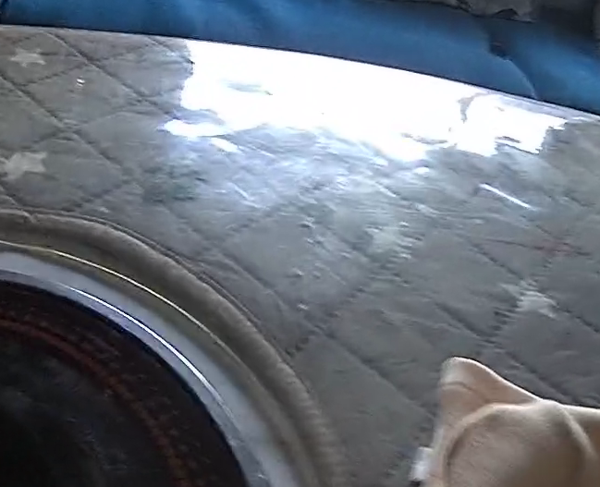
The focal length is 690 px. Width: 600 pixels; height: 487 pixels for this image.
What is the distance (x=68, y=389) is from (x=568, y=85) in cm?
151.9

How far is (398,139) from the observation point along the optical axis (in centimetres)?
40.1

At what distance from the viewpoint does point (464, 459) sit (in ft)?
0.55

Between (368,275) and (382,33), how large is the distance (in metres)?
1.23

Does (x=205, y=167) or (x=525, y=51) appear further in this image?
(x=525, y=51)

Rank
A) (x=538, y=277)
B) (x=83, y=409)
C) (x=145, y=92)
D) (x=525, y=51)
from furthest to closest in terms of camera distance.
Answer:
(x=525, y=51)
(x=145, y=92)
(x=538, y=277)
(x=83, y=409)

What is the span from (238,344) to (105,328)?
0.05 m

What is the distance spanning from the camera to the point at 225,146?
353 millimetres

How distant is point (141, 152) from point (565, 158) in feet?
0.91

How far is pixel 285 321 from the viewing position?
0.27 m

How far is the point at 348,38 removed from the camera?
1355 mm

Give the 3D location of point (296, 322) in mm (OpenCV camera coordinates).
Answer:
(-2, 31, 267)

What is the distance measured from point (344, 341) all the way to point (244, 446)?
6.5 cm

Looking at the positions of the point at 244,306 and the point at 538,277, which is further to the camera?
the point at 538,277

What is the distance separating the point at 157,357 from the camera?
0.24m

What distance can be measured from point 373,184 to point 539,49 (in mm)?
1500

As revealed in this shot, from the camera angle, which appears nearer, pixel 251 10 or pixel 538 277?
pixel 538 277

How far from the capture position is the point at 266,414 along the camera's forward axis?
0.761 feet

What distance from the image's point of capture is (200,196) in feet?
1.04

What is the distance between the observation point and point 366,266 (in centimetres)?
30.3

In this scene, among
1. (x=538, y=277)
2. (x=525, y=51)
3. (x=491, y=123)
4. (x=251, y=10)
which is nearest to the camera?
(x=538, y=277)

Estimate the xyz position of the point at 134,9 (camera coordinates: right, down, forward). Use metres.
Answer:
(-0.328, -0.445, 1.232)

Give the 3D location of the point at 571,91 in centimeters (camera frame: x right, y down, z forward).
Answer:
(60.9, -37.1, 148.3)
